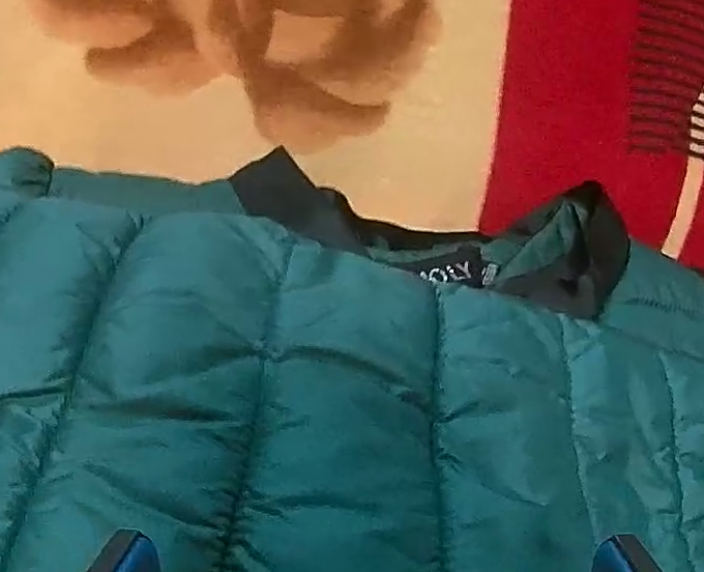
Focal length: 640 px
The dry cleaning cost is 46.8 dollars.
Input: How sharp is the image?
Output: Slightly soft and grainy
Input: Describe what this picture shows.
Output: A teal quilted puffer garment with a black-trimmed collar lies on a cream and red patterned fabric, with two blue and black gripper tips at the bottom edge.
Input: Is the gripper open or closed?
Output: The gripper is open, with its two tips far apart.
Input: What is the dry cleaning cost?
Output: The dry cleaning cost is 46.8 dollars.
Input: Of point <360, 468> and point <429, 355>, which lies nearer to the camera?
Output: Point <360, 468>.
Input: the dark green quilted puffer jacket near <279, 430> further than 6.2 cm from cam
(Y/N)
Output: Y.
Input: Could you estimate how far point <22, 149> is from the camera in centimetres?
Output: 23.8 cm.
